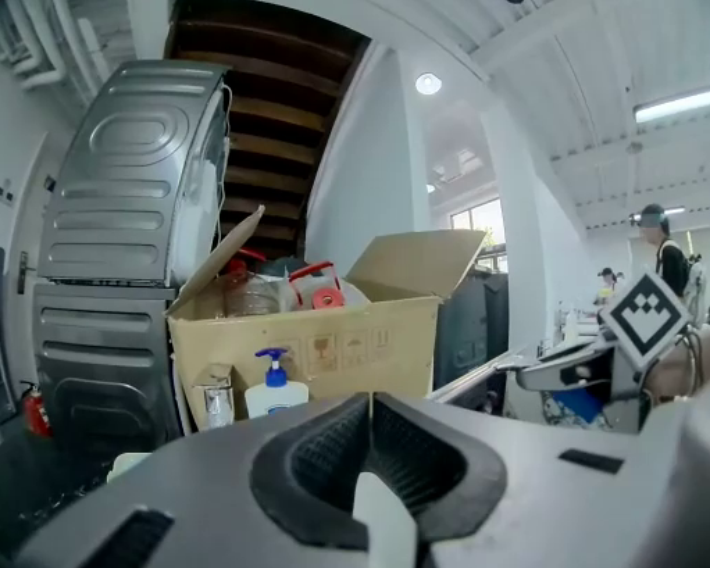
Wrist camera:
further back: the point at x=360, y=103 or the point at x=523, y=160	The point at x=360, y=103.
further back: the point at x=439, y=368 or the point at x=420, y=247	The point at x=439, y=368.
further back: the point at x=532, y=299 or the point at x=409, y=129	The point at x=532, y=299.
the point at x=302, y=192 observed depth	69 inches.
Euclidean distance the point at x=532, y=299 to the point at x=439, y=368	28 inches.
